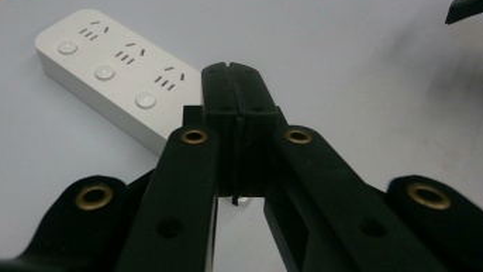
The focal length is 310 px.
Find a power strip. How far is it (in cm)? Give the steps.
Location: (130, 79)
Edges: (92, 106), (141, 38)
Size in pixels = sqrt((141 - 92)**2 + (106 - 38)**2) = 84 px
Physical size ~ 7.1 cm
Distance from the camera = focal length * physical size / size in pixels = 310 * 7.1 / 84 = 26.2 cm
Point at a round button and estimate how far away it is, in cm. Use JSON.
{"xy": [144, 99], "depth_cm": 23.0}
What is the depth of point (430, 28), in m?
0.380
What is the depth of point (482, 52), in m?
0.362
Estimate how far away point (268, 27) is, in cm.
34.7
